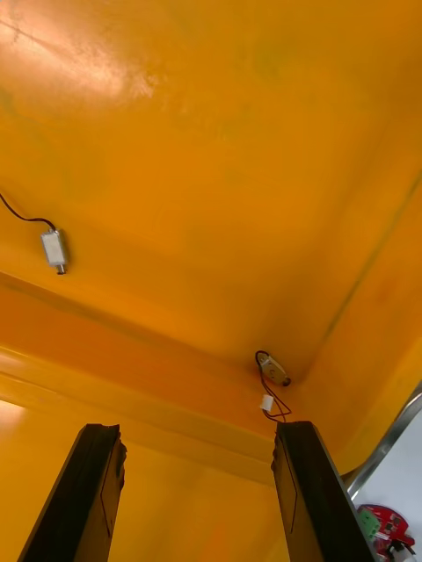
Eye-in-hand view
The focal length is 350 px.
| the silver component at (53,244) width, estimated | 12 millimetres. |
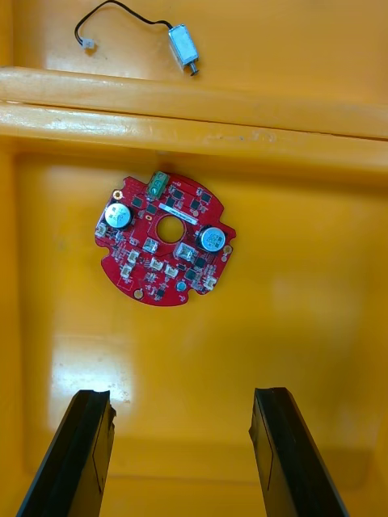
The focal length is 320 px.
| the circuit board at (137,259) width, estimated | 90 millimetres. |
